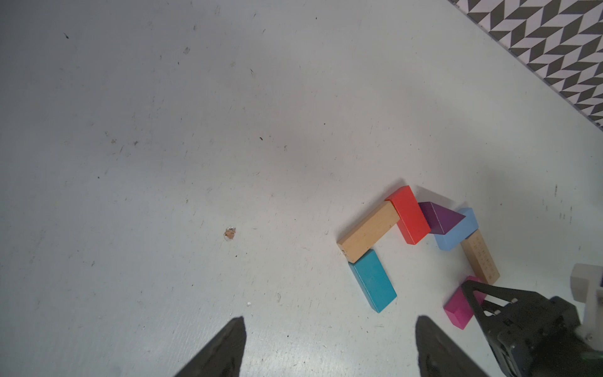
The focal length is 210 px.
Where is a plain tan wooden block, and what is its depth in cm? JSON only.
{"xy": [368, 232], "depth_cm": 23.3}
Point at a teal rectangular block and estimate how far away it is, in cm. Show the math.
Pixel: (374, 281)
Edge pixels: (361, 257), (387, 305)
Span in the image = √((387 - 361)² + (305 - 257)²) = 55 px
Real span ≈ 6.0 cm
Depth = focal length × real span / span in the image = 210 × 6.0 / 55 = 22.9 cm
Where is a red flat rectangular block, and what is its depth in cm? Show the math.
Pixel: (410, 215)
Edge pixels: (396, 190), (420, 239)
Span in the image = √((420 - 396)² + (239 - 190)²) = 55 px
Real span ≈ 6.2 cm
Depth = focal length × real span / span in the image = 210 × 6.2 / 55 = 23.7 cm
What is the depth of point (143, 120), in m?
0.186
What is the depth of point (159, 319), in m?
0.181
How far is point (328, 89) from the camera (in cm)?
24.5
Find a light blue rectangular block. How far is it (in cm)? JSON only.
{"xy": [456, 230], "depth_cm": 27.1}
